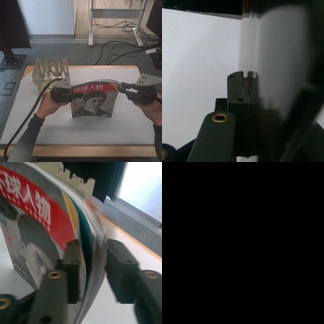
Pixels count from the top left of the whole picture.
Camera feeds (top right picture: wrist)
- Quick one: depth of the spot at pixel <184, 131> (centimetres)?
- 30.0 cm
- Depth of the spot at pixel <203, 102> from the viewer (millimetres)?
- 338 mm
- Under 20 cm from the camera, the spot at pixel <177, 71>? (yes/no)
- no
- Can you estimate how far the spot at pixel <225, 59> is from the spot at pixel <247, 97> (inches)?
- 12.8 in
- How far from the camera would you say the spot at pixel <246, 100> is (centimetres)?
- 9.0 cm
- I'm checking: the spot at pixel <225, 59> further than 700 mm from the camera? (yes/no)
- no
